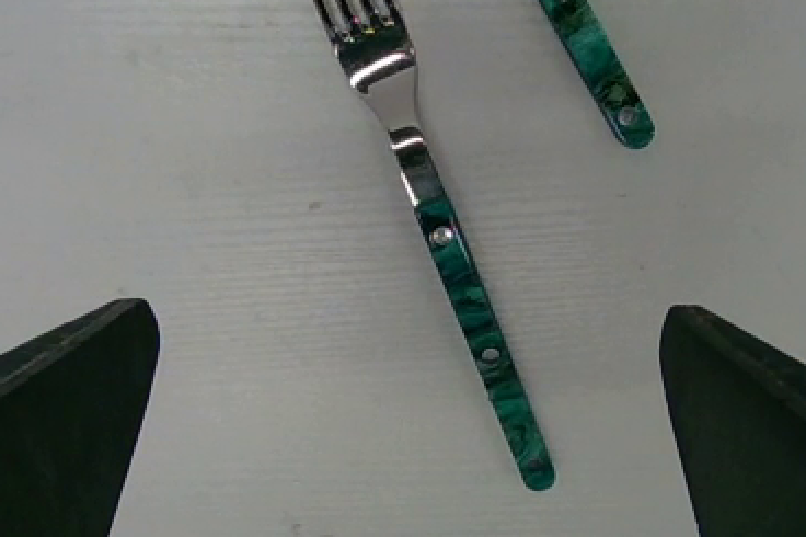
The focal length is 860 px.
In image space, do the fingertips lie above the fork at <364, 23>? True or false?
false

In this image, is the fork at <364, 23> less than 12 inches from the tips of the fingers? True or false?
true

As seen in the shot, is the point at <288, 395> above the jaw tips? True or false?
false

